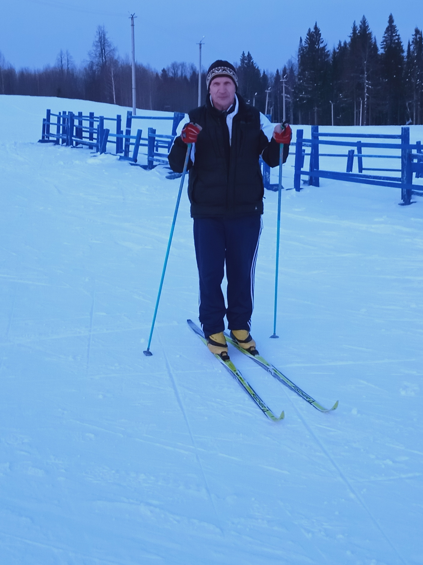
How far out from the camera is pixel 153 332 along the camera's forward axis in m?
4.80

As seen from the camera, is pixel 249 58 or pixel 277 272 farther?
pixel 249 58

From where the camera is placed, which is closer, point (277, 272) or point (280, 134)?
point (280, 134)

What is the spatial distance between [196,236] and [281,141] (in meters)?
0.86

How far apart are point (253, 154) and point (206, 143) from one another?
330mm

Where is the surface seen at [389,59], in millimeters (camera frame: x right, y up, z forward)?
(16436, 20556, 58552)

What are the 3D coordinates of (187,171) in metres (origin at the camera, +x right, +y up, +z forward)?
(-0.16, 0.77, 4.44)

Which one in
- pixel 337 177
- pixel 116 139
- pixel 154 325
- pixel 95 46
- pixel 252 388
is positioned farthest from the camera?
pixel 95 46

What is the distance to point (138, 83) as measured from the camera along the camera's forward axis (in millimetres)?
76486

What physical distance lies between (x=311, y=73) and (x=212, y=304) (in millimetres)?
60920

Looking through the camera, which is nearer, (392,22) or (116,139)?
(116,139)

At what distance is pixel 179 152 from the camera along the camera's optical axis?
4.30m

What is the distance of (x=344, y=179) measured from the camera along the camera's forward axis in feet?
41.2

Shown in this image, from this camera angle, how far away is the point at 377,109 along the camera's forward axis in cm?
5766

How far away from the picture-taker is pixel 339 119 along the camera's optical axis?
201ft

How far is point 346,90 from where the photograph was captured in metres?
57.7

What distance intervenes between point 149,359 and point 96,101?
60.9m

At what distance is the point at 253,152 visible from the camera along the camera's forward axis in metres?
4.29

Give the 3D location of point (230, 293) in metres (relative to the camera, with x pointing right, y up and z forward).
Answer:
(0.13, -0.07, 4.49)

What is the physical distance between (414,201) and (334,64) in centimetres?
5554

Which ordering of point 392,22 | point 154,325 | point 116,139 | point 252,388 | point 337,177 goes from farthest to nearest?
point 392,22 > point 116,139 > point 337,177 > point 154,325 > point 252,388

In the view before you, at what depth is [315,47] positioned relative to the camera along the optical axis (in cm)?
6088

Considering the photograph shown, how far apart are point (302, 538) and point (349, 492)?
385 millimetres
